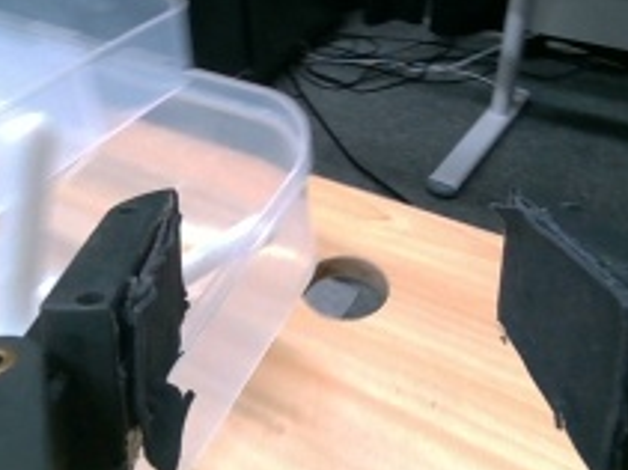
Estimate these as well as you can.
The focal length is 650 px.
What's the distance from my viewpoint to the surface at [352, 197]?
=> 43.6 centimeters.
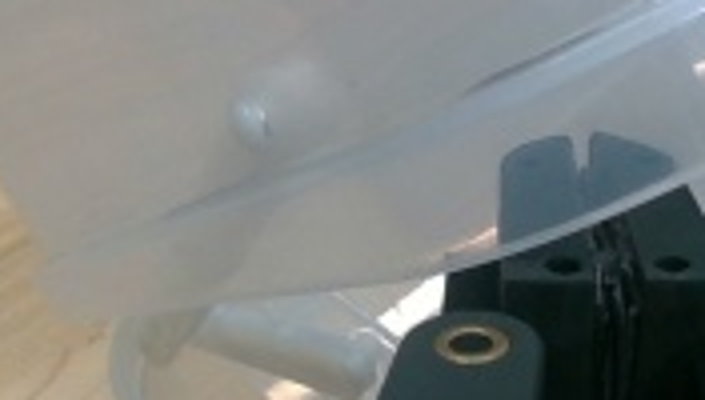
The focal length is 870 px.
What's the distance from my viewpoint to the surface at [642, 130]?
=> 9.7 centimeters.
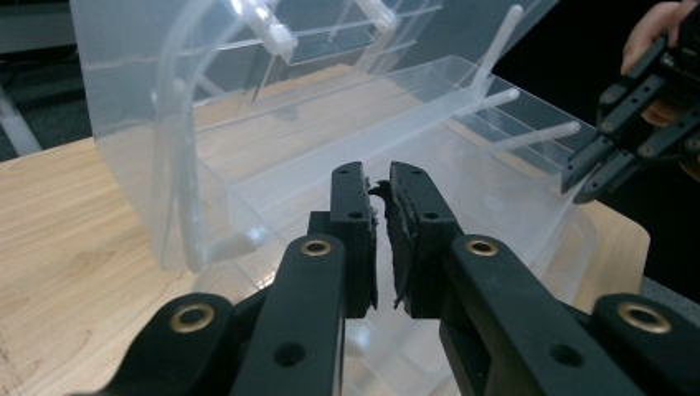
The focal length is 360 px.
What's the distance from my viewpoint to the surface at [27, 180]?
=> 37.2 centimeters.
